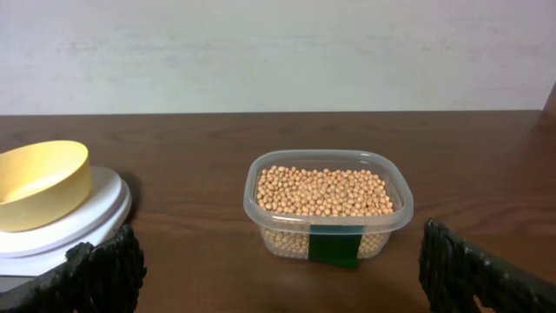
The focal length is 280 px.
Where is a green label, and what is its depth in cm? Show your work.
Location: (335, 246)
Opposite edges: (308, 244), (358, 247)
Apparent span = √((358 - 308)² + (247 - 244)²) = 50 px
Real span ≈ 4.8 cm
Depth = focal length × real span / apparent span = 280 × 4.8 / 50 = 26.9 cm
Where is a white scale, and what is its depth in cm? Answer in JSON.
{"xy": [96, 202], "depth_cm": 31.5}
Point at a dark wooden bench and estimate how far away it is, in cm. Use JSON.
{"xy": [174, 149], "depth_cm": 49.1}
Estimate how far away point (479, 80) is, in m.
0.590
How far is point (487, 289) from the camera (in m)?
0.063
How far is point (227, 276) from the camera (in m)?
0.274
